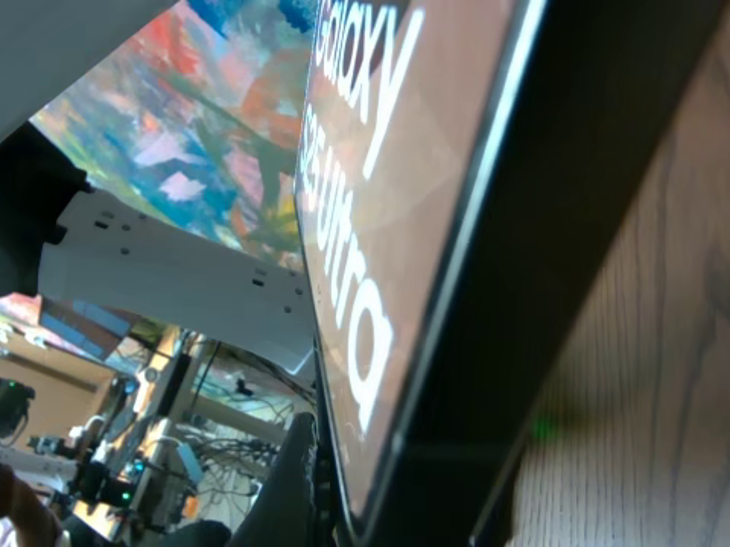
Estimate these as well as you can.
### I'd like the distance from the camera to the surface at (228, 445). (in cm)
Roughly 178.8 cm from the viewpoint.

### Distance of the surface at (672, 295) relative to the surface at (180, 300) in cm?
Around 32.9 cm.

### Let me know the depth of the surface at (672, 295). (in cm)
It's roughly 35.0 cm from the lens.

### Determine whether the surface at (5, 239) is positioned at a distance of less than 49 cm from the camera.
Yep

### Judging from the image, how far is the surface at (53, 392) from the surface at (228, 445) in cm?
Estimated: 263.2 cm.

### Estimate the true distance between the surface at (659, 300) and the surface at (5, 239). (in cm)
Somewhere around 41.4 cm.

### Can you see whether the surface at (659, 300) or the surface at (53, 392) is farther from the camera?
It's the surface at (53, 392).

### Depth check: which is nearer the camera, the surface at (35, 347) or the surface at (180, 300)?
The surface at (180, 300) is in front.

